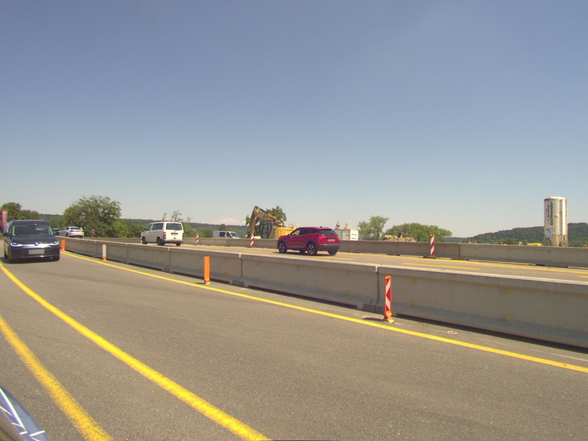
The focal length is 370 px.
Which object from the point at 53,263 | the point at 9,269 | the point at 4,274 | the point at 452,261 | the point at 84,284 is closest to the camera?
the point at 84,284

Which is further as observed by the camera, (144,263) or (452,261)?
(452,261)

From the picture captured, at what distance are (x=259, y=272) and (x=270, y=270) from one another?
43cm

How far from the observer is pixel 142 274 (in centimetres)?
1176

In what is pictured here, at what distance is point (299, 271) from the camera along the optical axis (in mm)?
7719

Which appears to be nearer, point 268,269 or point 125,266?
point 268,269

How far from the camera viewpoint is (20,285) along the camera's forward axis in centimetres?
958

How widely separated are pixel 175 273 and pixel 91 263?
231 inches

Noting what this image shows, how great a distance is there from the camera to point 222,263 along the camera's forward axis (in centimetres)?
982

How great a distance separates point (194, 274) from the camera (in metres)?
10.7

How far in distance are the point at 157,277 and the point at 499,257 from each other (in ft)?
47.0

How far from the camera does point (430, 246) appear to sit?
60.7 ft

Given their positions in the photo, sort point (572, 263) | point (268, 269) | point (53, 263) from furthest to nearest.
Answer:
point (53, 263) → point (572, 263) → point (268, 269)

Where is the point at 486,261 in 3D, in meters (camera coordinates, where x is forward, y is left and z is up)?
(17.07, -8.99, -1.88)

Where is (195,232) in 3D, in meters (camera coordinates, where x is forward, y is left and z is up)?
(40.22, 10.75, -1.25)

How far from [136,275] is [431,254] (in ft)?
46.3

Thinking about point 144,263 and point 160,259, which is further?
point 144,263

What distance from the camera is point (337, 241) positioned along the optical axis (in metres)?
18.8

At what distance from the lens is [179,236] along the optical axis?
2946 centimetres

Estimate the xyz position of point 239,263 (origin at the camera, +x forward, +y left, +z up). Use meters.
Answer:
(9.26, 1.38, -1.05)

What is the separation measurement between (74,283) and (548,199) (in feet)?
193

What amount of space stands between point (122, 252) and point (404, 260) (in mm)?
12770

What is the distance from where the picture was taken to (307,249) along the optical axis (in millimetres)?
19976
